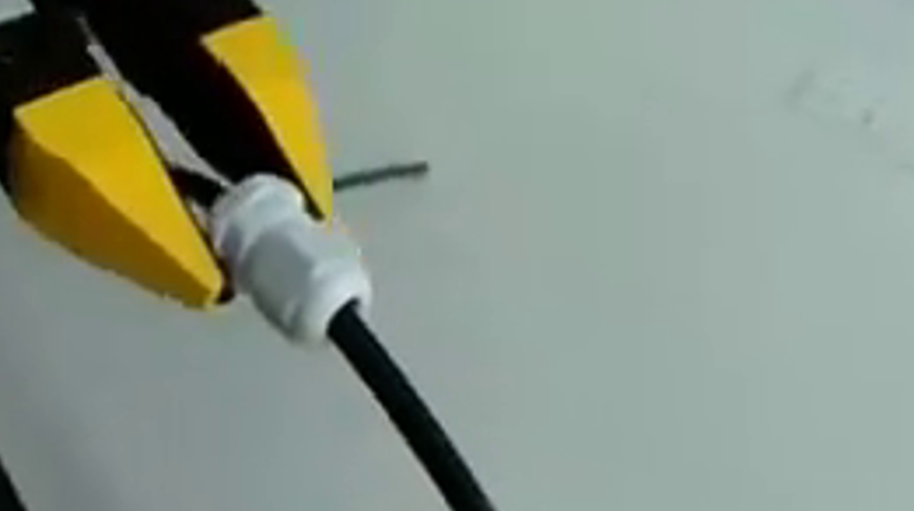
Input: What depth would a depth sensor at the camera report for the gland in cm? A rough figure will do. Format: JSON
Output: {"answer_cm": 11}
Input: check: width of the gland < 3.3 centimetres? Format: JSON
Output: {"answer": true}
